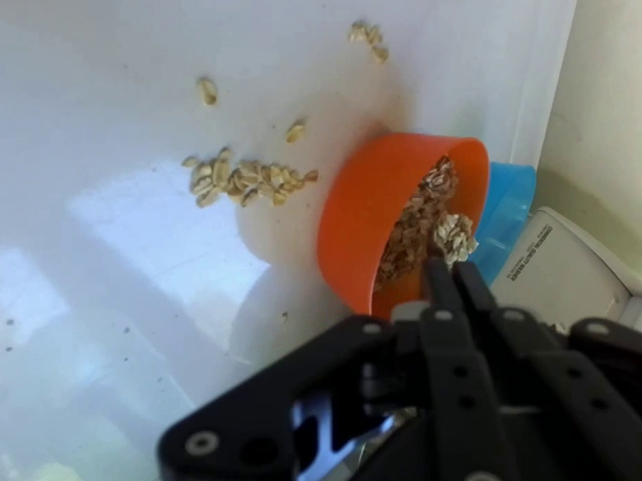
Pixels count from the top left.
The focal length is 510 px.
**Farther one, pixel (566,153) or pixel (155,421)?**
pixel (566,153)

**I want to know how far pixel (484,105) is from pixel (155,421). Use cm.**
30.3cm

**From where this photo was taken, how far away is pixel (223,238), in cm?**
21.8cm

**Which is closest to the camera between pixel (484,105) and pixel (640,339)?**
pixel (640,339)

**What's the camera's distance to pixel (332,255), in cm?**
25.4cm

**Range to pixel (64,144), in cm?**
15.2cm

